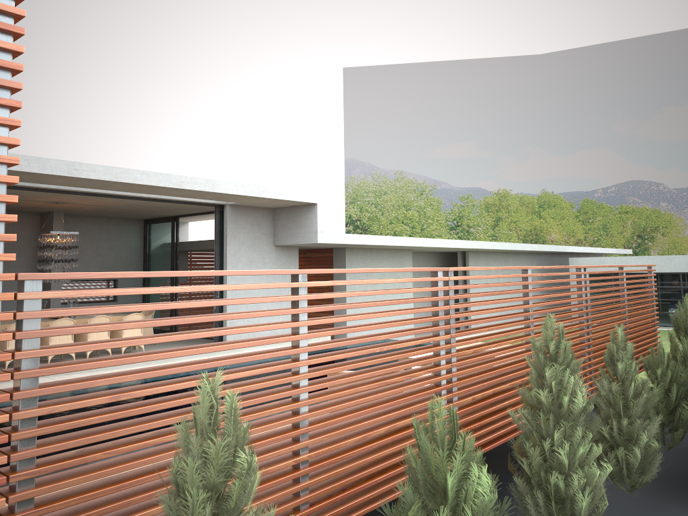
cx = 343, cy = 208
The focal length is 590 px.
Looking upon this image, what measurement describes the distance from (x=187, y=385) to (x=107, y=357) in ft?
1.49

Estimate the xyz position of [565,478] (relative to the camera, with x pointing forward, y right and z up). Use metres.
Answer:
(4.85, 1.81, -2.20)

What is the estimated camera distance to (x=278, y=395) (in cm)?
370

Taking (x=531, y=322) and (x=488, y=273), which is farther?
(x=488, y=273)

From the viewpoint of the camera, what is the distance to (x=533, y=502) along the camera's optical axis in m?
4.87

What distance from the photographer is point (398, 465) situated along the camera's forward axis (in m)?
4.67

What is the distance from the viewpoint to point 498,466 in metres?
8.72

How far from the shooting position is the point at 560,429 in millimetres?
4838

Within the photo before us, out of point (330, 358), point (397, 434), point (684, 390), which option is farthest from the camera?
point (684, 390)

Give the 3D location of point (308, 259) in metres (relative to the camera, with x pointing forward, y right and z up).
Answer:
(17.98, -1.07, -1.54)

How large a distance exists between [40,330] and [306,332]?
5.71 feet

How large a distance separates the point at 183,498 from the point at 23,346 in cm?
101

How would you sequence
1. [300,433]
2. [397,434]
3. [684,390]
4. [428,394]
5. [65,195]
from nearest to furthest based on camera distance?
[300,433], [397,434], [428,394], [684,390], [65,195]

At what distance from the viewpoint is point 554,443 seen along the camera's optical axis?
493cm

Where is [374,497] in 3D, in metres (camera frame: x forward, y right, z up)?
(4.47, 0.23, -2.18)

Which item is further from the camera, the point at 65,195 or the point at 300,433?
the point at 65,195

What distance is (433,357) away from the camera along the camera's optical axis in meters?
5.14

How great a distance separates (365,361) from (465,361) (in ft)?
4.84

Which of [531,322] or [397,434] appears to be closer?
[397,434]

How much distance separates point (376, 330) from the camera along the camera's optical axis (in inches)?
689

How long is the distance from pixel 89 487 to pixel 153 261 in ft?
48.2

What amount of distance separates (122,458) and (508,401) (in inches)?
166

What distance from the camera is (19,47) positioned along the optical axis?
269cm
